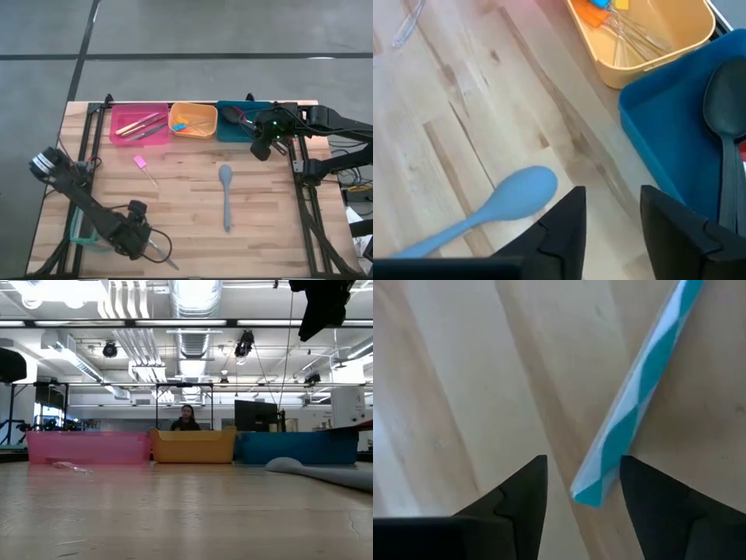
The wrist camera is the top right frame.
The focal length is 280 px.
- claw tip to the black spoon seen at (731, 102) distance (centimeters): 28.5
